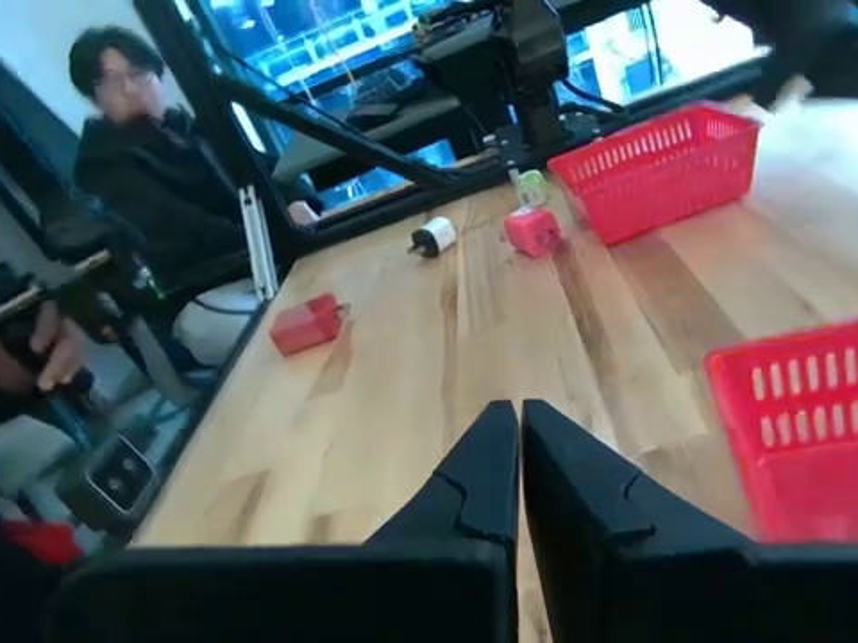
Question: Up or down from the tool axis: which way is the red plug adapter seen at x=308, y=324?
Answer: For pointing at the red plug adapter seen at x=308, y=324, the required vertical shift in the end effector's frame is down.

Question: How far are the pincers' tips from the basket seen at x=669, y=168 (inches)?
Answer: The gap between the jaw tips and the basket seen at x=669, y=168 is about 15.3 inches.

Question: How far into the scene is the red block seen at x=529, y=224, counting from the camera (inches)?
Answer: Looking through the camera, the red block seen at x=529, y=224 is about 19.7 inches away.

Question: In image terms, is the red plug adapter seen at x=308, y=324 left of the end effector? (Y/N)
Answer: Y.

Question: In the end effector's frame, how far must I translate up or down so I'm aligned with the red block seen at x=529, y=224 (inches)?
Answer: The up/down move of the end effector in its own frame that lines it up with the red block seen at x=529, y=224 is 1.6 inches down.

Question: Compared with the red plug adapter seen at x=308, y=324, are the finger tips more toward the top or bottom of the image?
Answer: The finger tips are nearer the bottom of the image than the red plug adapter seen at x=308, y=324.

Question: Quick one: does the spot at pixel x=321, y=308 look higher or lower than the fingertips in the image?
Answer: In the image, the spot at pixel x=321, y=308 appears higher than the fingertips.

